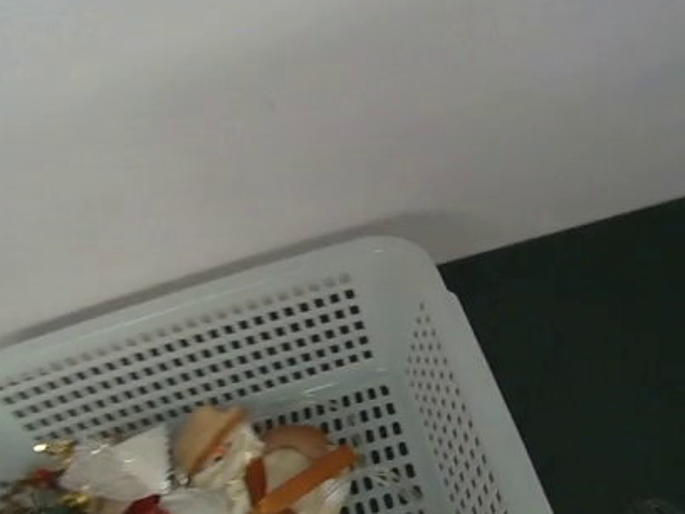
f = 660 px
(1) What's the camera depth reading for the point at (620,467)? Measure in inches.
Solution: Approximately 15.7 inches.
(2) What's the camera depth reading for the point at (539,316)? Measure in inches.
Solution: Approximately 19.0 inches.
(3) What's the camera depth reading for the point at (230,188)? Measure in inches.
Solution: Approximately 17.2 inches.
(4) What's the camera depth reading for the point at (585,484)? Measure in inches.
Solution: Approximately 15.6 inches.
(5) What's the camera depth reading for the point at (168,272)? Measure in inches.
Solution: Approximately 18.9 inches.
